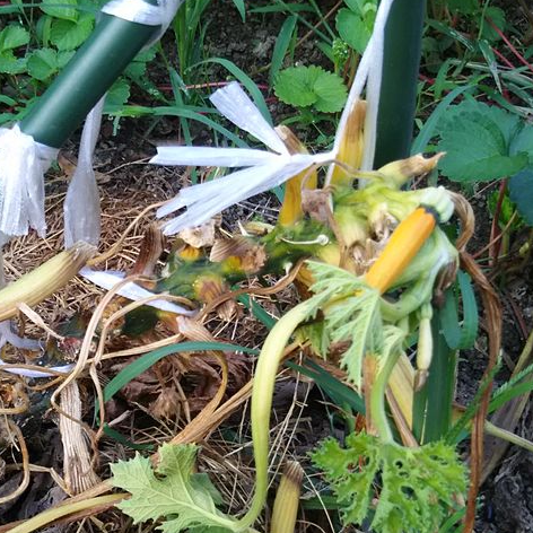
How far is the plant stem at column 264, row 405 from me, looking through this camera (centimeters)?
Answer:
The plant stem at column 264, row 405 appears at a camera distance of 70.0 cm.
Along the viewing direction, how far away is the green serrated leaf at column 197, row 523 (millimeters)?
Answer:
In camera coordinates, the green serrated leaf at column 197, row 523 has a depth of 790 mm.
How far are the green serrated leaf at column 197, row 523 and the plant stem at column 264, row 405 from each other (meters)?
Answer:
The plant stem at column 264, row 405 lies at a distance from the green serrated leaf at column 197, row 523 of about 0.137 m.
